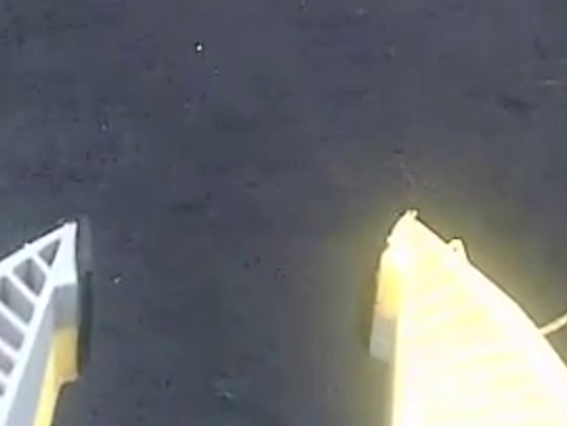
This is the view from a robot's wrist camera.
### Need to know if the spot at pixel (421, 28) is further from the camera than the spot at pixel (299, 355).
yes

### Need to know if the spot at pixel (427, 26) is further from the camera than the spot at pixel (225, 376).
yes

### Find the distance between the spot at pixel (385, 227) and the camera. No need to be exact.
~26 centimeters

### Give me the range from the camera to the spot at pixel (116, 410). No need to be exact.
~23 centimeters

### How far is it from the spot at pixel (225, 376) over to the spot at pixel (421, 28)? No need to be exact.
~13 centimeters

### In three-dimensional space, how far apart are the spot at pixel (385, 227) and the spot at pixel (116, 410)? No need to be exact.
~9 centimeters

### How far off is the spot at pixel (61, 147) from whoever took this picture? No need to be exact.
~25 centimeters

